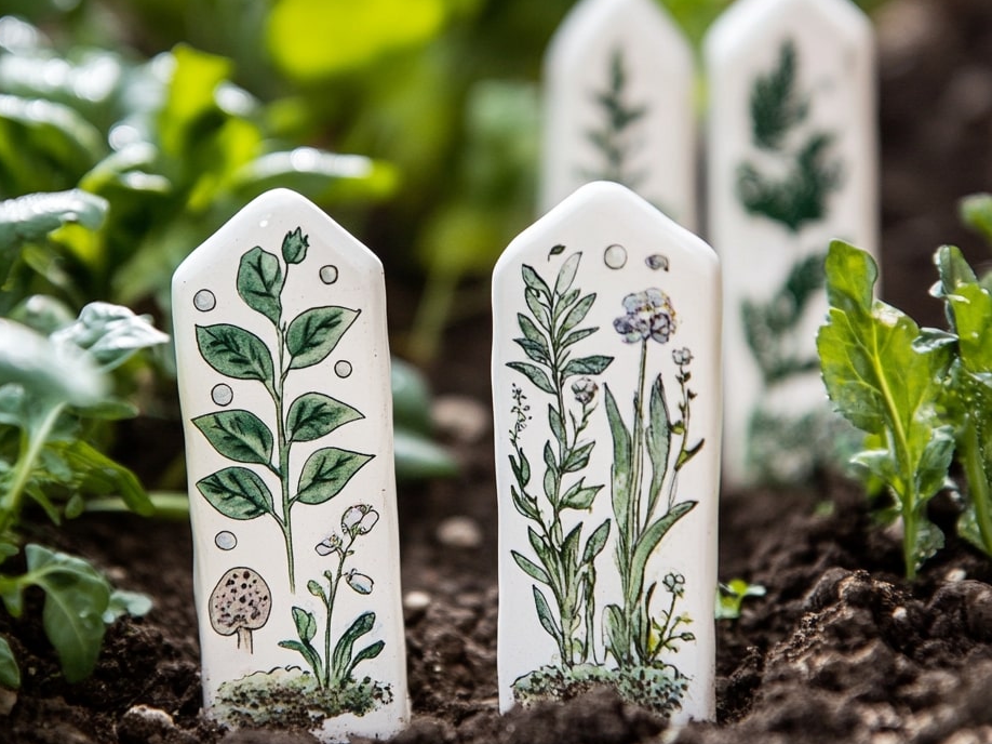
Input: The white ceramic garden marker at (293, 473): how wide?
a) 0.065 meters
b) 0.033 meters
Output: b
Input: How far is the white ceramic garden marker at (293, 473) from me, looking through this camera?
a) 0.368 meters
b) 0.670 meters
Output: a
